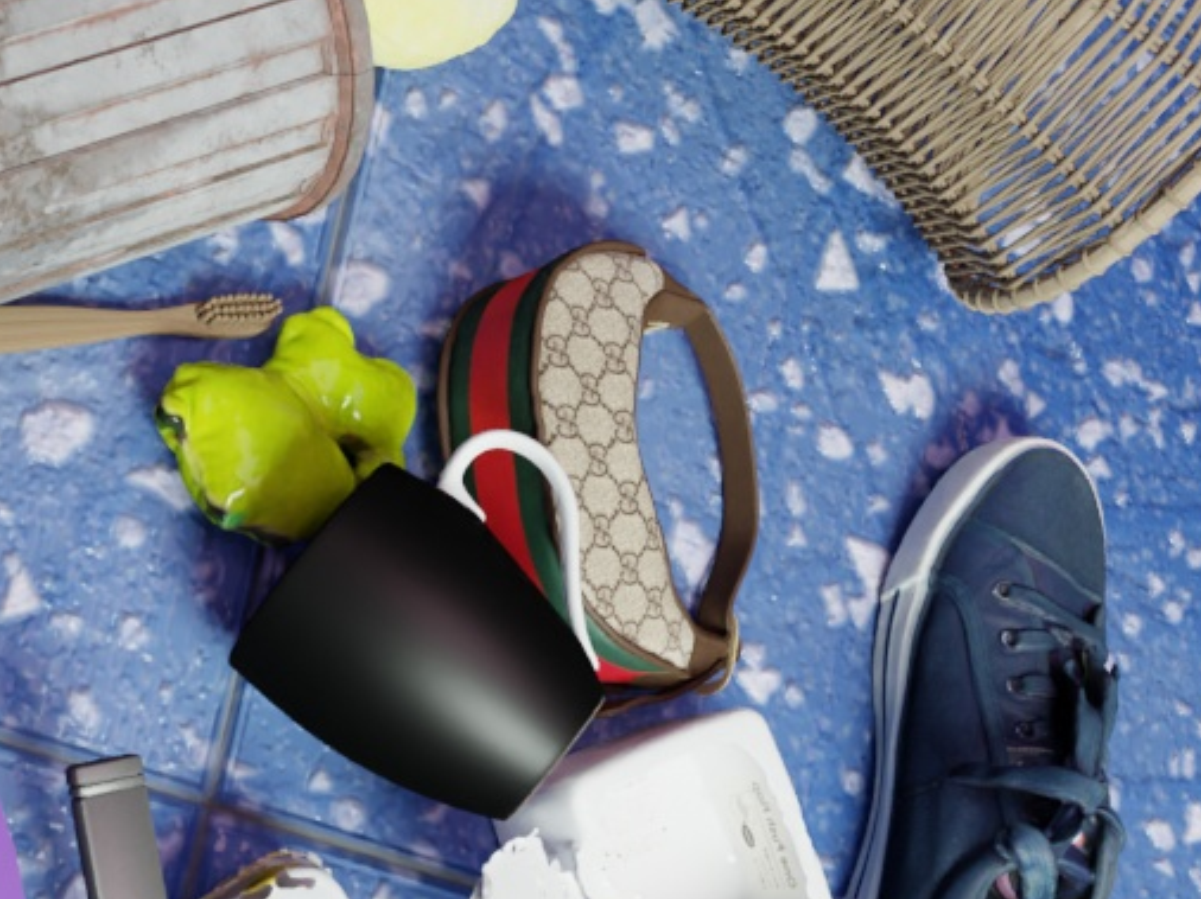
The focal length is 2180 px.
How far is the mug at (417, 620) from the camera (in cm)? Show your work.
Endpoints: (300, 549), (559, 761)
Actual span ≈ 10.6 cm
Apparent span = √((559 − 300)² + (761 − 549)²) = 335 px
Depth = focal length × actual span ÷ apparent span = 2180 × 10.6 ÷ 335 = 69.0 cm
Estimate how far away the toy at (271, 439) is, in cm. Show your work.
Endpoints: (182, 483), (409, 376)
Actual span ≈ 8.3 cm
Apparent span = √((409 − 182)² + (483 − 376)²) = 251 px
Depth = focal length × actual span ÷ apparent span = 2180 × 8.3 ÷ 251 = 72.1 cm
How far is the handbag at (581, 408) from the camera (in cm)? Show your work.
Endpoints: (515, 275), (720, 688)
Actual span ≈ 16.5 cm
Apparent span = √((720 − 515)² + (688 − 275)²) = 461 px
Depth = focal length × actual span ÷ apparent span = 2180 × 16.5 ÷ 461 = 78.0 cm
